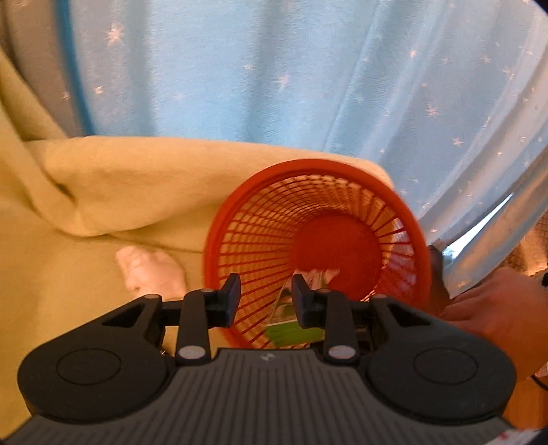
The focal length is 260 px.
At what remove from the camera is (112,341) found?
0.058 m

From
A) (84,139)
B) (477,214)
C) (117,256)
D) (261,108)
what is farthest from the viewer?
(477,214)

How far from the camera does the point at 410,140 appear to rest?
17.19 inches

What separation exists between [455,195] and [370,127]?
422 mm

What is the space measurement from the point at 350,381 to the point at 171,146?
0.901ft

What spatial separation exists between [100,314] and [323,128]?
46.3 centimetres

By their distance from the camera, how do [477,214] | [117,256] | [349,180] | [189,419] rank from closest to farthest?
[189,419]
[349,180]
[117,256]
[477,214]

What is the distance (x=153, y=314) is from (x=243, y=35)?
0.339m

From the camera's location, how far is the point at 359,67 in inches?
12.95

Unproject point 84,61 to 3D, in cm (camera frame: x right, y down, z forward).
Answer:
(-26.7, -23.3, 23.9)

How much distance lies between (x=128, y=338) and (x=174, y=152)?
23.6 cm

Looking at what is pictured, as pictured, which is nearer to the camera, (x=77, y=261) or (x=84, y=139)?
(x=84, y=139)

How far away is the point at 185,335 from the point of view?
0.226ft

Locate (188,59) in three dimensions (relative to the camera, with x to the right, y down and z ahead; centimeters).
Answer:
(-11.0, -22.2, 28.5)

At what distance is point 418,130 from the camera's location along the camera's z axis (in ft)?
1.367

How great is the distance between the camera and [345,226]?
13.11 inches

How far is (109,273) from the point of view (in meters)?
0.315

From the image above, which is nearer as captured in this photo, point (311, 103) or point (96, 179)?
point (96, 179)

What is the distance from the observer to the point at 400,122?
0.412 metres

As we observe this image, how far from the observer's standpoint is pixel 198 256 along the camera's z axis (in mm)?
364

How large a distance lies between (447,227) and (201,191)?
81.1 cm

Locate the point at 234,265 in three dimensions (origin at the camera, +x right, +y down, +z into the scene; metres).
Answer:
(-0.037, 0.046, 0.268)

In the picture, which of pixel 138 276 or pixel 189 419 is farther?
pixel 138 276
